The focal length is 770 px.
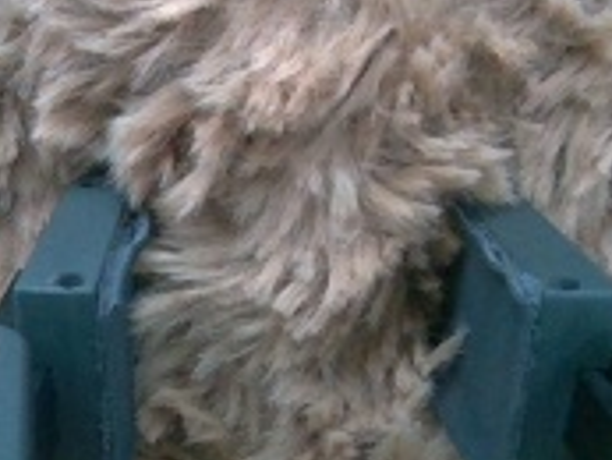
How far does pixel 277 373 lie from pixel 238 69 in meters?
0.036

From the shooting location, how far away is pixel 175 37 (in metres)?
0.086

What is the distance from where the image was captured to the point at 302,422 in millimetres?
93

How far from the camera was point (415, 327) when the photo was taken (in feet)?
0.309

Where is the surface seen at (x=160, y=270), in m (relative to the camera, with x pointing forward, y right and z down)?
(0.087, -0.017, 0.005)

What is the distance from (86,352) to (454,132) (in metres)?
0.048

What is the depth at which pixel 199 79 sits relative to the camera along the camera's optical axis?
0.280 ft

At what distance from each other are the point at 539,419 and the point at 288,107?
4.1 centimetres

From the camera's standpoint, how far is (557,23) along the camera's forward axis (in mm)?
94

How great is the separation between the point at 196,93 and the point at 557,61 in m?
0.044

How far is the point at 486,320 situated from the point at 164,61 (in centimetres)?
4.6

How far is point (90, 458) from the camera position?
0.259ft

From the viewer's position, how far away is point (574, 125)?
98 mm

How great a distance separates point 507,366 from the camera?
0.262 ft

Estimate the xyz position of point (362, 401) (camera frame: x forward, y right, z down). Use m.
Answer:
(0.093, 0.007, 0.021)

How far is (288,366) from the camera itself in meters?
0.091

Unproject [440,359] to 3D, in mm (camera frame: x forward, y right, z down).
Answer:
(91, 15, 15)

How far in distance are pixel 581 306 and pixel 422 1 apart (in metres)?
0.037
